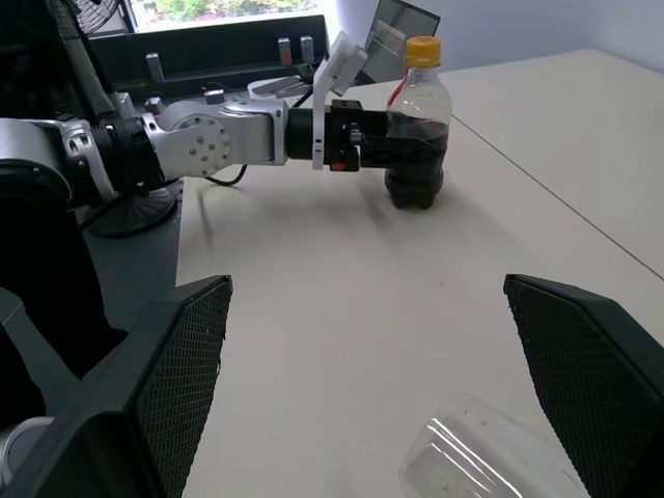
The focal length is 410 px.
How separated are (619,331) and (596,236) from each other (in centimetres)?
37.5

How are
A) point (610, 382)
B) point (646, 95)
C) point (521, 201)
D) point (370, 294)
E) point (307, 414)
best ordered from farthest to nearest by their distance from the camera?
point (646, 95), point (521, 201), point (370, 294), point (307, 414), point (610, 382)

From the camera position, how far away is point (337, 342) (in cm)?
30.8

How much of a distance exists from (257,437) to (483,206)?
12.51 inches

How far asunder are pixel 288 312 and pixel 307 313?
0.051 ft

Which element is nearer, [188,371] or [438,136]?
[188,371]

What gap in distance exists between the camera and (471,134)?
0.560 metres

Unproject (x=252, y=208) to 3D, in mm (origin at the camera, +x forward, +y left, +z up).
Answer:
(455, 82, 47)

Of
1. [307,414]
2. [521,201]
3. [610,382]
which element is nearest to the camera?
[610,382]

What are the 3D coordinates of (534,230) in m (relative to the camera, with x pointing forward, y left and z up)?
(0.395, -0.202, 0.019)

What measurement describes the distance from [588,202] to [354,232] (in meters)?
0.249

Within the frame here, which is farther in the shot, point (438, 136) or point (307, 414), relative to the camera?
point (438, 136)

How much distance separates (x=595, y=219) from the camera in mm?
401

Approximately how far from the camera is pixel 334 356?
11.75 inches

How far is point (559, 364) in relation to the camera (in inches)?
3.17

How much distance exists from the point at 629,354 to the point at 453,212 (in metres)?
0.379

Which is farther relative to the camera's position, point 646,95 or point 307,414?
point 646,95

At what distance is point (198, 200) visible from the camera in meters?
0.473

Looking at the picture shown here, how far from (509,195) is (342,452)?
0.329m

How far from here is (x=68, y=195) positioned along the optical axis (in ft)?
1.088

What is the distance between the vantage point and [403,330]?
0.314 m

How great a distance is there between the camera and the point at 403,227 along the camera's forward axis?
16.26 inches

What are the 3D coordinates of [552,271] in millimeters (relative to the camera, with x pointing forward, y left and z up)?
(350, -195, -18)
